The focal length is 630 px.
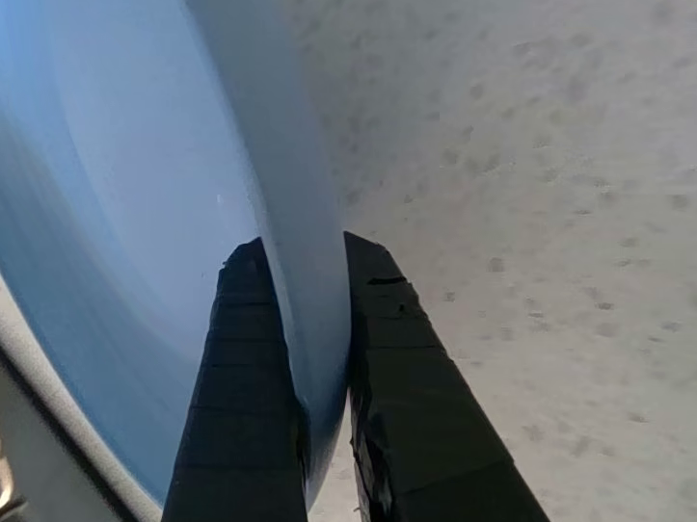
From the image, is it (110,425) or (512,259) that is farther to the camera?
(110,425)

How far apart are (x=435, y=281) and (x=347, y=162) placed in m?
0.036

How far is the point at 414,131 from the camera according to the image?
5.72 inches

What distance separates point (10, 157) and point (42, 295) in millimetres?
52

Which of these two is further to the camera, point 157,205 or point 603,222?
point 157,205

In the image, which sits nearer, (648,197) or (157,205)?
(648,197)

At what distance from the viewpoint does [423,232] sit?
14.9cm

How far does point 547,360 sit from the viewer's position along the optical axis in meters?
0.140

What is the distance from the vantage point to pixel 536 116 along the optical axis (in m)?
0.132

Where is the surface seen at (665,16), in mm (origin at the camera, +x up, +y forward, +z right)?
(42, 118, 53)

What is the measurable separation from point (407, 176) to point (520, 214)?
1.04 inches

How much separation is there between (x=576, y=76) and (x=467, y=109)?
0.021 m

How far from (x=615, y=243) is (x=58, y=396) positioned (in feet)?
0.792

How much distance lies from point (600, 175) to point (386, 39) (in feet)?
0.177

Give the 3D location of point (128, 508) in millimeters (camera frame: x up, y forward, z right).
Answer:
(-107, 258, -95)

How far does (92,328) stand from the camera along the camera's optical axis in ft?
0.713

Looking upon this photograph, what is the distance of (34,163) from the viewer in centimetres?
20.9

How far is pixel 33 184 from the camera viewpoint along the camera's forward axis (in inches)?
8.36

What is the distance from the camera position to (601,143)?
12.7 centimetres

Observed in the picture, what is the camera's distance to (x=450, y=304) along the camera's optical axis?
0.489 feet

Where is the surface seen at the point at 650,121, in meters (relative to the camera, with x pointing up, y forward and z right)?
(0.025, 0.122, 0.053)
